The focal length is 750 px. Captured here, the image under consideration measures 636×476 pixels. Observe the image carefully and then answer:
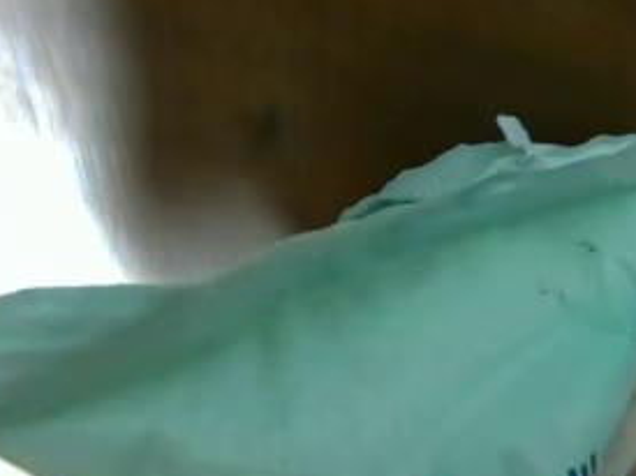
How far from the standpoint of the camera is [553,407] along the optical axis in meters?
0.069

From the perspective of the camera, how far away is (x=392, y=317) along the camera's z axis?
68 millimetres

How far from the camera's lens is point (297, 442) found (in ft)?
0.214

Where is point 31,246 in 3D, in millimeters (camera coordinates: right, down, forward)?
(-31, 1, 91)

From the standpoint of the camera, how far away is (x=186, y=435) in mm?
65

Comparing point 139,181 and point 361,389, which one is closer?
point 361,389

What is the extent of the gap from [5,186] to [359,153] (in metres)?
0.038

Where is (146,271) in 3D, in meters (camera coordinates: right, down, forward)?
(-0.020, 0.004, 0.094)

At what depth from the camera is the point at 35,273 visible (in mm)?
93

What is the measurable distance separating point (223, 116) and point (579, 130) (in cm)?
4.3

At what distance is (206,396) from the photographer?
0.066 metres

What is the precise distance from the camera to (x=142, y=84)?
3.26 inches

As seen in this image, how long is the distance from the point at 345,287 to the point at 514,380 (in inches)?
0.71

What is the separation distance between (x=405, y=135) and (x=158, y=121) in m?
0.027

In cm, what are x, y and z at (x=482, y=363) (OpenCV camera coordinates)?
(1.5, 1.2, 6.8)

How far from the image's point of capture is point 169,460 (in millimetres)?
66

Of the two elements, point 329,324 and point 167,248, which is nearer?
point 329,324

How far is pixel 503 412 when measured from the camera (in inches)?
2.67

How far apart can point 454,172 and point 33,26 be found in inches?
1.79
